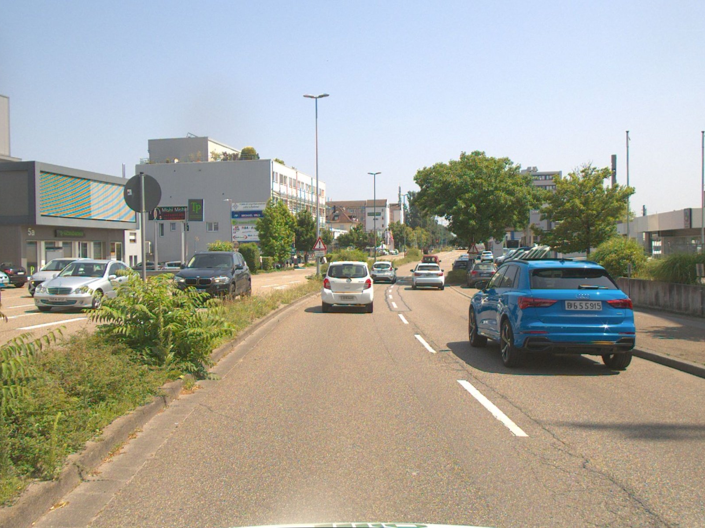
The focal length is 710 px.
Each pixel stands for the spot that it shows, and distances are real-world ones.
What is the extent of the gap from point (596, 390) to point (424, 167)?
49231 mm

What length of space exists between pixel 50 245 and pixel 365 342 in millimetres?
39633

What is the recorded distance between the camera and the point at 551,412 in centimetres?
738

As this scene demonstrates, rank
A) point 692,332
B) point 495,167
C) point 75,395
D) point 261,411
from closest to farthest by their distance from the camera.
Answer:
1. point 75,395
2. point 261,411
3. point 692,332
4. point 495,167

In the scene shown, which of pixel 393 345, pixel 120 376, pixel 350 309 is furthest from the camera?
pixel 350 309

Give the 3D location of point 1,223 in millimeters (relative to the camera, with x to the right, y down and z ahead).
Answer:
(-21815, -2386, 43638)

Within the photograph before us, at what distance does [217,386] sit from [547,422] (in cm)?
392

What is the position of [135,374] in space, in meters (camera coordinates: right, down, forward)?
(-2.32, 1.13, 7.54)

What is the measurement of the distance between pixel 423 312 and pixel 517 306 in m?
11.3

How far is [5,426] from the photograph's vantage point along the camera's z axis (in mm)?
4755

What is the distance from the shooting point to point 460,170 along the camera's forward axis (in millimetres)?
47030

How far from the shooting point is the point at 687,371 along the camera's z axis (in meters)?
10.4

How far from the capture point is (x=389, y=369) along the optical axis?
10.2 metres

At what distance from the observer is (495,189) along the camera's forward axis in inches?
1797

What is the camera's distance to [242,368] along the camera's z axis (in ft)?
33.0

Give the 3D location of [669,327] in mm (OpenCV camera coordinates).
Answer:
(6878, 1305, 15618)

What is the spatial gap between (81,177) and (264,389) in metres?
44.0

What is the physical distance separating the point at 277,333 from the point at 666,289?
40.9 feet

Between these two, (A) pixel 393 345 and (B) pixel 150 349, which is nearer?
(B) pixel 150 349

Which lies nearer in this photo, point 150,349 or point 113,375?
point 113,375

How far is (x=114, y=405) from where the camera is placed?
6401 millimetres

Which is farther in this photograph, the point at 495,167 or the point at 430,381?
the point at 495,167

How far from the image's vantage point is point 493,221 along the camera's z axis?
53.2 metres
